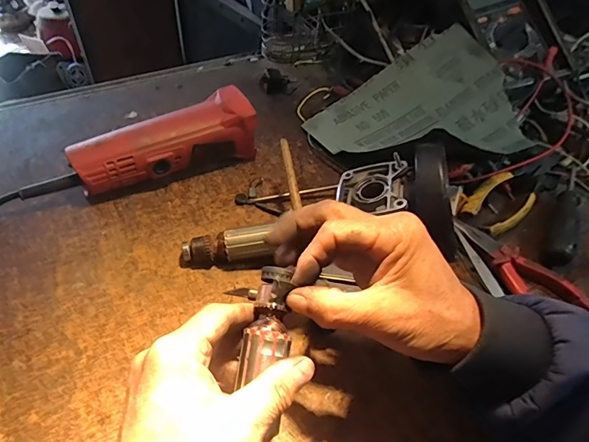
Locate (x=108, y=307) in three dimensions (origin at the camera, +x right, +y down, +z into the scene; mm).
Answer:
(-162, 75, 337)

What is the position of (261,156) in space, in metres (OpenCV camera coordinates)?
(-0.042, -0.076, 0.495)

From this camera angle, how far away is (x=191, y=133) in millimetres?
427

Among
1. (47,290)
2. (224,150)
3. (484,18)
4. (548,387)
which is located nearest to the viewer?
(548,387)

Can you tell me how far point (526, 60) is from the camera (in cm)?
54.6

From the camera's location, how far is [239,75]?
61.9 centimetres

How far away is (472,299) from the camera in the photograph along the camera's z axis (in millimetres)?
260

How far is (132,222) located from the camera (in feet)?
1.324

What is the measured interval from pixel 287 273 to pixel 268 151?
26.1 centimetres

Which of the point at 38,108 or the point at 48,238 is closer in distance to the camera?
the point at 48,238

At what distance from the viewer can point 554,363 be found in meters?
0.248

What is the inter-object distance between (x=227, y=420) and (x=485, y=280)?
285 millimetres

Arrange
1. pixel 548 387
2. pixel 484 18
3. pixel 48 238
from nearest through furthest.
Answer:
pixel 548 387, pixel 48 238, pixel 484 18

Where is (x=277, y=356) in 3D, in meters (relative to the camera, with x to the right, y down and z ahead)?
(-0.011, 0.083, 0.249)

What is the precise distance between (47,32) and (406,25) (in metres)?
1.912

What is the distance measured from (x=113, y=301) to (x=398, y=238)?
0.244m

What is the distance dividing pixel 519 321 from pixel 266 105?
41.3 cm

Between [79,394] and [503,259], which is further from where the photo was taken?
[503,259]

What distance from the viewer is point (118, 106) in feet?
1.753

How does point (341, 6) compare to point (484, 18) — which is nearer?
point (484, 18)

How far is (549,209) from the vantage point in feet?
1.522

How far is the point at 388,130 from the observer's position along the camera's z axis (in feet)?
1.687

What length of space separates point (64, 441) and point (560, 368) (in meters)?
0.315
